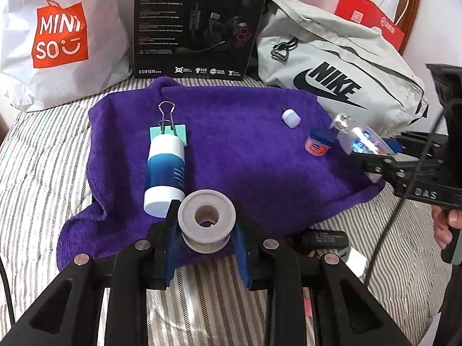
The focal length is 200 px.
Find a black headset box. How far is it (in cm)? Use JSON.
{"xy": [200, 4], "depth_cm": 25.2}
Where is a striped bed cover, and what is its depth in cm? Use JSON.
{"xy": [38, 186], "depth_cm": 17.7}
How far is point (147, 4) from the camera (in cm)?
23.6
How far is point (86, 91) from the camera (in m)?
0.271
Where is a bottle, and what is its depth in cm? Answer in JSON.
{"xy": [165, 170], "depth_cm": 17.3}
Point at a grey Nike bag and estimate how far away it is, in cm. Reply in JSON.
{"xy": [308, 48], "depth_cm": 30.1}
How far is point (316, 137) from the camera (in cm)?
24.3
